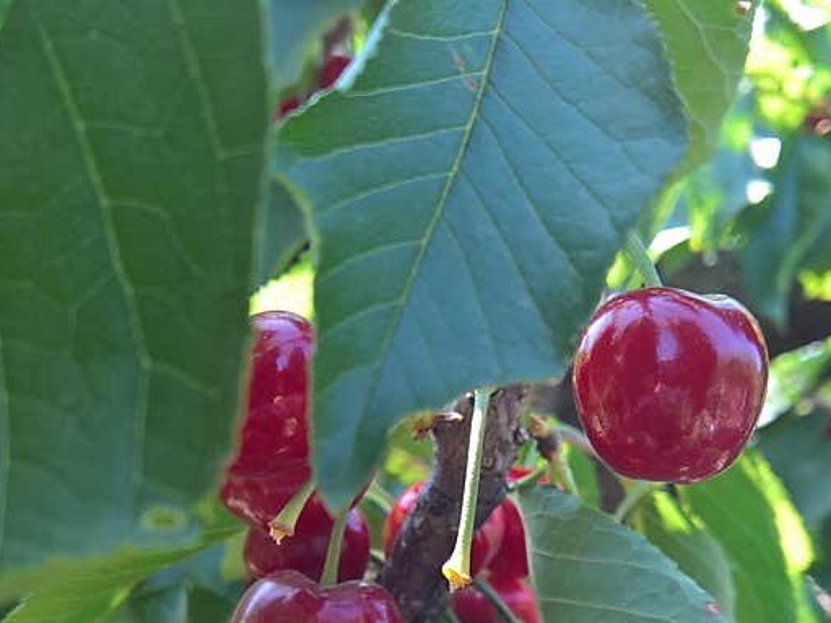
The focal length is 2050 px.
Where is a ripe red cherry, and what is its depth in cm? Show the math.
Location: (272, 420)
Edge pixels: (257, 526), (287, 311)
Apparent size = sqrt((287 - 257)^2 + (526 - 311)^2) = 217 px
True size ≈ 2.7 cm
Depth = focal length * true size / apparent size = 2050 * 2.7 / 217 = 25.5 cm
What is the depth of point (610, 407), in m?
0.258
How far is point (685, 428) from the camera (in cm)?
25.4
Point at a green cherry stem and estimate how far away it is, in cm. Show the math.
Location: (469, 495)
Edge pixels: (456, 589), (483, 389)
Apparent size = sqrt((483 - 456)^2 + (589 - 389)^2) = 202 px
True size ≈ 2.5 cm
Depth = focal length * true size / apparent size = 2050 * 2.5 / 202 = 25.4 cm
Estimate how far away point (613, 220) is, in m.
0.211
